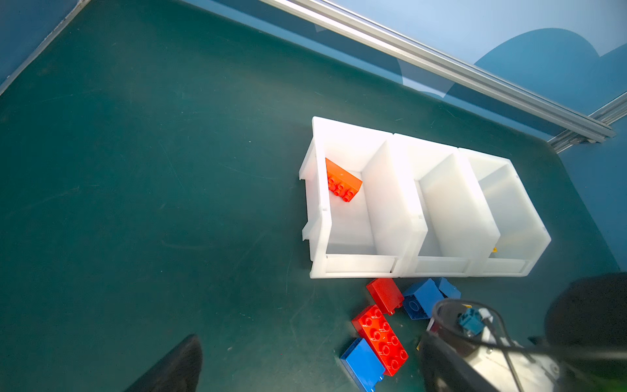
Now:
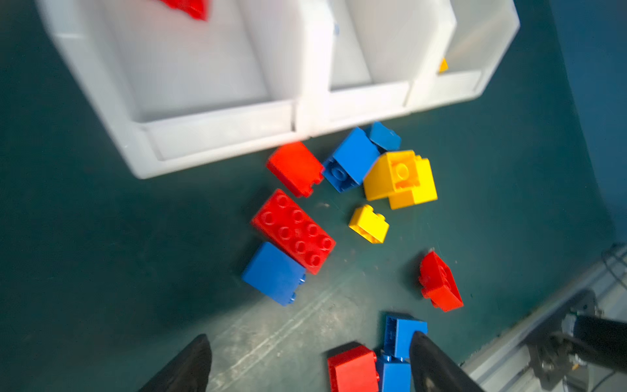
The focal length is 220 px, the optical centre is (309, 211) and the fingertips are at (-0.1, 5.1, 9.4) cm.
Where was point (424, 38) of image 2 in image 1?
[478, 238]
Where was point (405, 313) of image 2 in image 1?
out of view
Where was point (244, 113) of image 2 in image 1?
[370, 258]
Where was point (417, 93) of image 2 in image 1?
[473, 266]
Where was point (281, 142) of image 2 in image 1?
[380, 276]
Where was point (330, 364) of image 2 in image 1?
out of view
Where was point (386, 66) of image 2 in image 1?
[452, 248]
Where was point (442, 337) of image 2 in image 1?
out of view
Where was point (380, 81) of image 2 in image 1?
[447, 255]
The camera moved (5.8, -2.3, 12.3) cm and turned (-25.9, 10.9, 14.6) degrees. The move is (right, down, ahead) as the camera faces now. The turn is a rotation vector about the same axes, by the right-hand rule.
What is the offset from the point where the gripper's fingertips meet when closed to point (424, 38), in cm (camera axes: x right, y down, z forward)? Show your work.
Match in image 1: (478, 238)
Lens distortion: small, but non-square pixels can throw off triangulation
Estimated depth ~ 18.1 cm
Right of the camera ~ 9.5 cm
Down from the camera ~ -13.3 cm
From the fingertips = (right, down, depth) - fingertips = (9.5, -13.3, 18.1) - (-0.1, 5.1, 9.4) = (9.6, -18.4, 8.7) cm
Between the fingers? no
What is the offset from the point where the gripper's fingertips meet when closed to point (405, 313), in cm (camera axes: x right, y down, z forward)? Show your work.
Match in image 1: out of view, so can't triangulate
Estimated depth ~ 22.6 cm
Right of the camera ~ 9.8 cm
Down from the camera ~ 9.8 cm
From the fingertips = (right, down, depth) - fingertips = (9.8, 9.8, 22.6) - (-0.1, 5.1, 9.4) = (9.9, 4.7, 13.2) cm
Between the fingers? no
